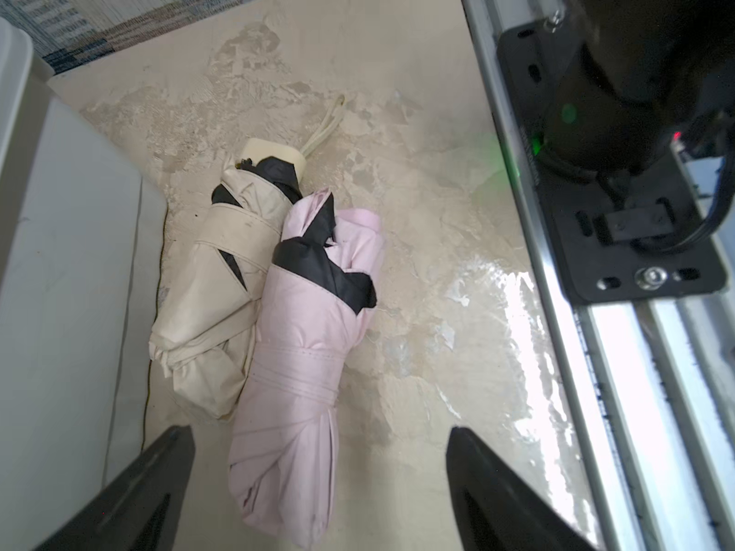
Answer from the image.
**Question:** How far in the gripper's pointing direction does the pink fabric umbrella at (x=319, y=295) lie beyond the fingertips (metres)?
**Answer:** Around 0.080 metres forward.

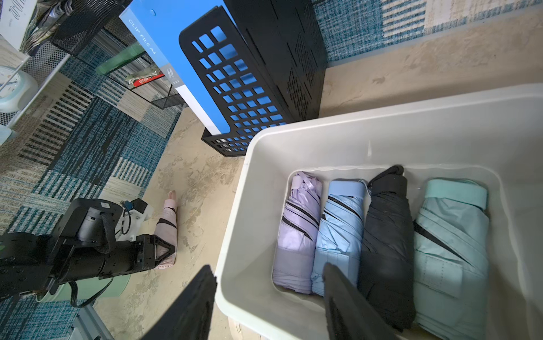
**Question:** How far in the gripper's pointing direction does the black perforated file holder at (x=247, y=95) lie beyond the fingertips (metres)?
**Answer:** Around 0.247 metres forward.

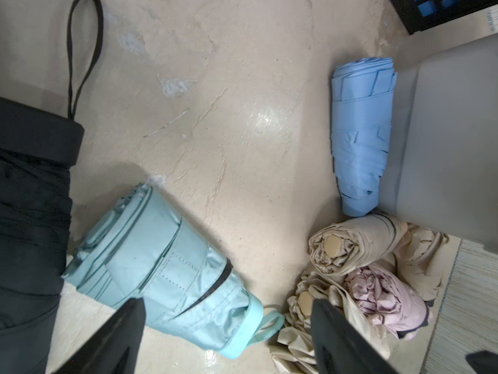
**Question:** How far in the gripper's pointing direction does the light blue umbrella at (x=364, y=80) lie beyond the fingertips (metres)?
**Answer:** Around 0.177 metres forward.

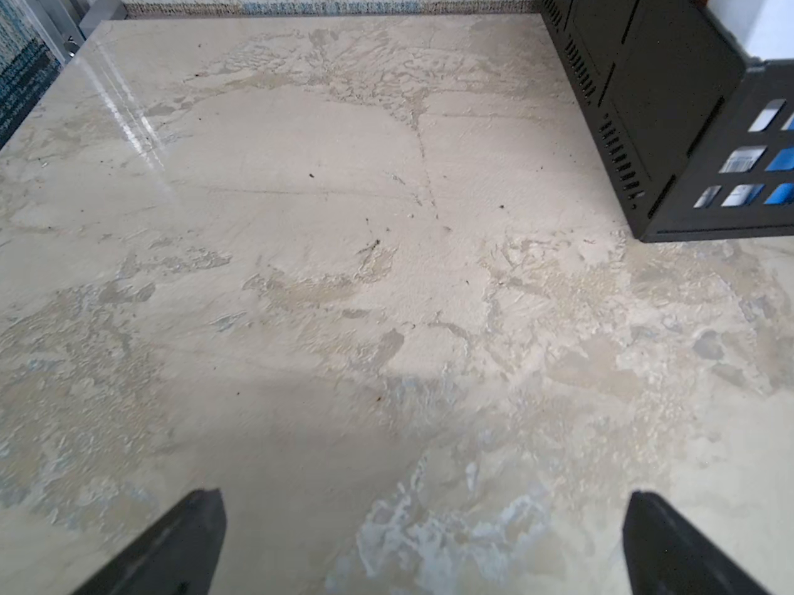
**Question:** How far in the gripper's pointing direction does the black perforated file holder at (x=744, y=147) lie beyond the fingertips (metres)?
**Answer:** Around 0.115 metres forward.

